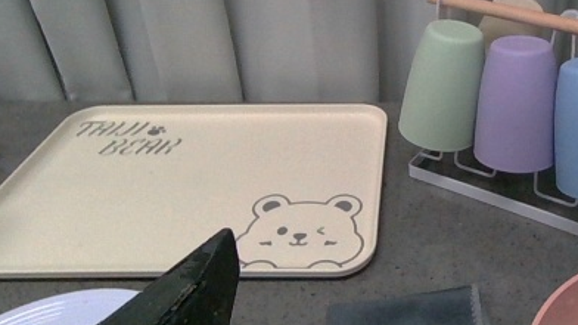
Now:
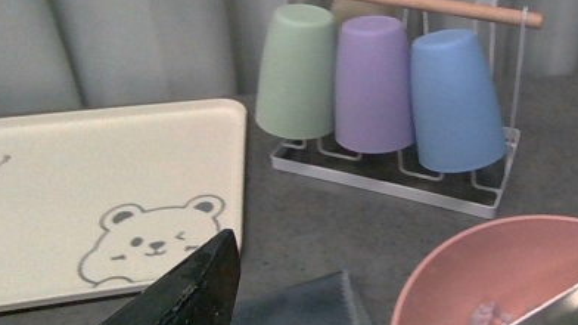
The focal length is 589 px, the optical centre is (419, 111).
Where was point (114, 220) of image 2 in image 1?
[264, 208]
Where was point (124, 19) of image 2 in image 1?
[287, 24]
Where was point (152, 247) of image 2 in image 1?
[295, 237]
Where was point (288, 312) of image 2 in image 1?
[416, 318]
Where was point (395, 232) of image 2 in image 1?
[525, 254]
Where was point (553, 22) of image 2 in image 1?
out of view
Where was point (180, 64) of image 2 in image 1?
[331, 68]
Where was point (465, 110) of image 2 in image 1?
out of view
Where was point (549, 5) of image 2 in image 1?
out of view
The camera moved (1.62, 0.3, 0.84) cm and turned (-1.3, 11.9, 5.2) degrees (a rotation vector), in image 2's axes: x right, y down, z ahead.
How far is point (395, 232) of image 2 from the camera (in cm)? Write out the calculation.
Match in image 1: (525, 254)
Lens distortion: small
Without the rotation = (525, 254) rotated by (1.3, -11.9, -5.2) degrees = (413, 233)
Disparity in x = 413 - 395 = 18 px
Pixels from centre = 413 - 419 = -6 px
Depth = (focal length * move right - pixels from centre * move ahead) / disparity = (589 * 1.62 - (-6) * 0.84) / 18 = (954.18 - (-5.04)) / 18 = 959.22 / 18 = 53.3 cm
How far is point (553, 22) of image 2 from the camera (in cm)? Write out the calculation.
Match in image 1: out of view, so can't triangulate
Estimated depth: about 77.9 cm
